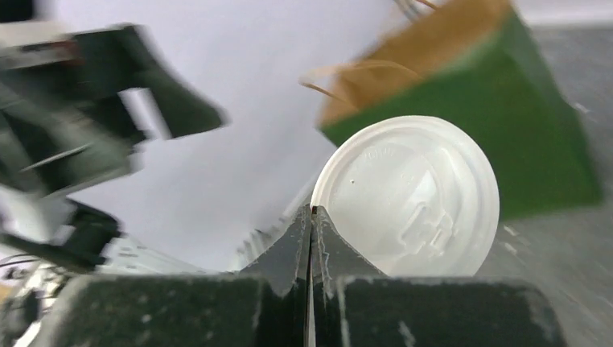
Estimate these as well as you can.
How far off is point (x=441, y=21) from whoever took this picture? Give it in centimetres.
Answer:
Roughly 38.5 cm from the viewpoint.
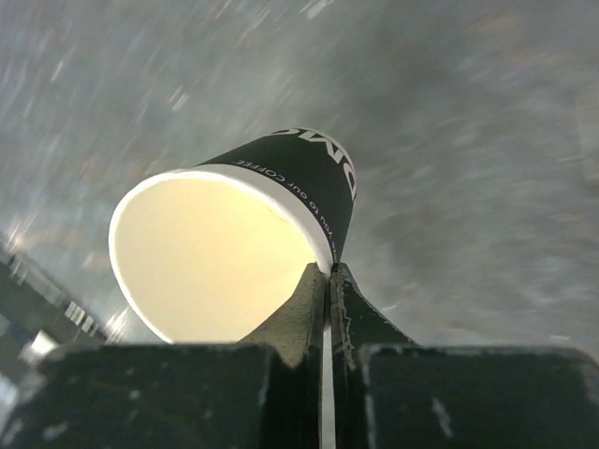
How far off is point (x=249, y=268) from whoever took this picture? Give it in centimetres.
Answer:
Roughly 19.3 cm from the viewpoint.
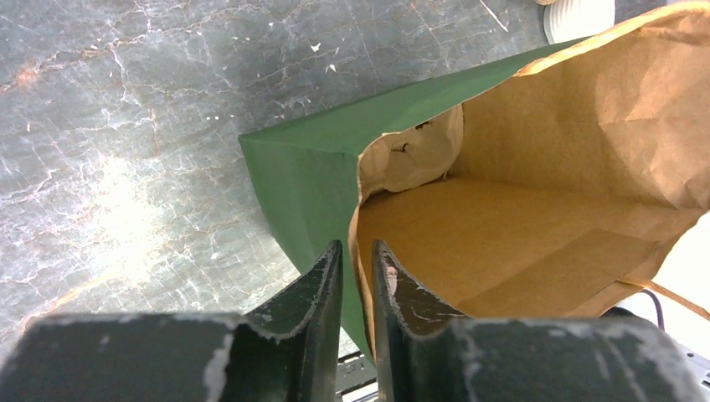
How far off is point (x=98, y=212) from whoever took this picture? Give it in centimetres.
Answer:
Roughly 30.5 cm from the viewpoint.
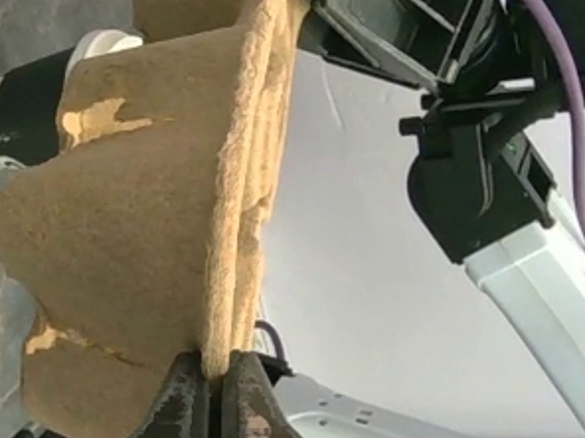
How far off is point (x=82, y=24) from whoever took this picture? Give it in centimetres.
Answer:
Roughly 68.9 cm from the viewpoint.
